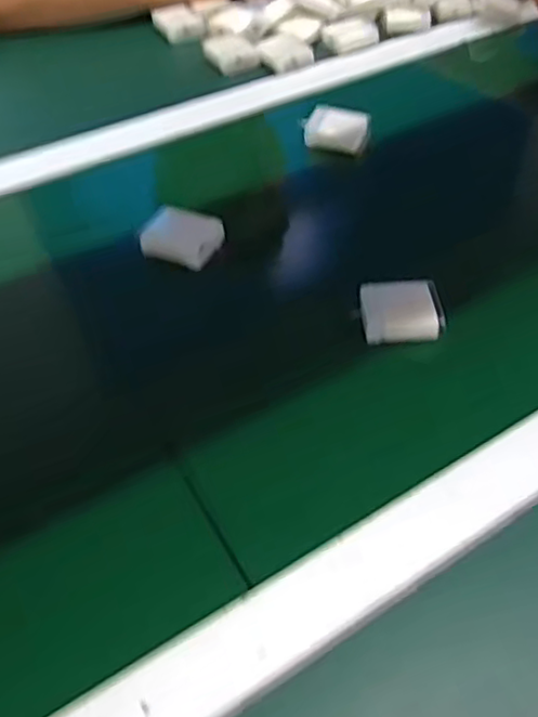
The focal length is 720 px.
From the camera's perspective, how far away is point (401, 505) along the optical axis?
391 mm

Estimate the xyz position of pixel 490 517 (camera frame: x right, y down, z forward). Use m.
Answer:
(0.118, 0.084, 0.374)

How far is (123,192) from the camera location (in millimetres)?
939

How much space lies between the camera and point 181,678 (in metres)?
0.342

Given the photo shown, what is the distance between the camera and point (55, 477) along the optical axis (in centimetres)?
47.0

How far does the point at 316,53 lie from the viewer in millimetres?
726

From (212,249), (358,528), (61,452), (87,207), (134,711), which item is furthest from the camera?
(87,207)

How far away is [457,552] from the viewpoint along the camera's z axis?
1.196 ft

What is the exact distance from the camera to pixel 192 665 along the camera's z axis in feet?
1.131

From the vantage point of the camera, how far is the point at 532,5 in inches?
29.09

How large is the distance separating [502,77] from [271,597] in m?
0.648

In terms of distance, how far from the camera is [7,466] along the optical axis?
46.4 centimetres

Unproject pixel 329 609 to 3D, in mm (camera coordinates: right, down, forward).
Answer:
(31, 122, 354)

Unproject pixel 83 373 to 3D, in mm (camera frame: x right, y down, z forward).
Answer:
(-125, 9, 513)

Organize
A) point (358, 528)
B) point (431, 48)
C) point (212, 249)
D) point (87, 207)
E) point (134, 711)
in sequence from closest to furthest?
point (134, 711)
point (358, 528)
point (212, 249)
point (431, 48)
point (87, 207)

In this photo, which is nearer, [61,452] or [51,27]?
[61,452]

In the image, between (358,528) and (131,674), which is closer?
(131,674)

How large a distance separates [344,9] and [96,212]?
39.0 cm

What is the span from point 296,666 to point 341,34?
0.615m

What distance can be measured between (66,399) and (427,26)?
53.8cm

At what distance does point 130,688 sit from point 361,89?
27.83 inches

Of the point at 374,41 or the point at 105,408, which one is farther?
the point at 374,41
